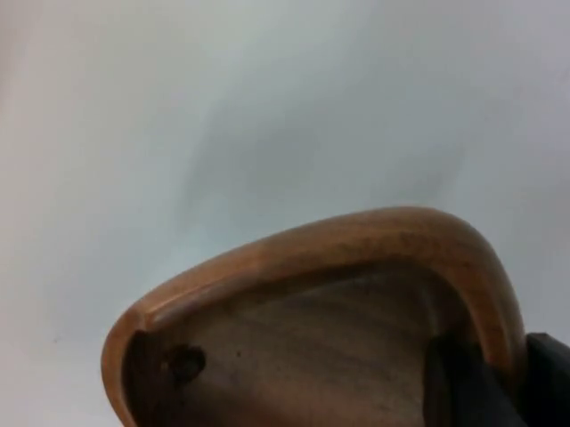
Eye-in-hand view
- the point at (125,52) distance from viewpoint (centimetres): 21.6
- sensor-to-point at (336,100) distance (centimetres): 21.4
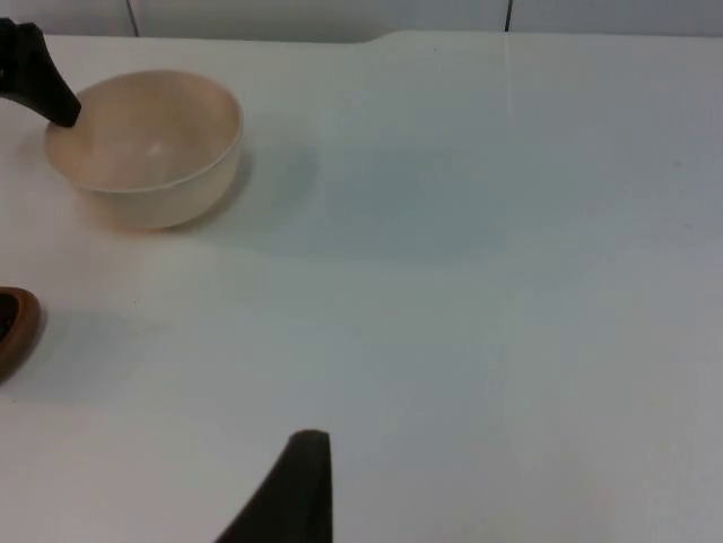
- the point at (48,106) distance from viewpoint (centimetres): 49.8
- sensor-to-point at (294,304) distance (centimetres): 49.2
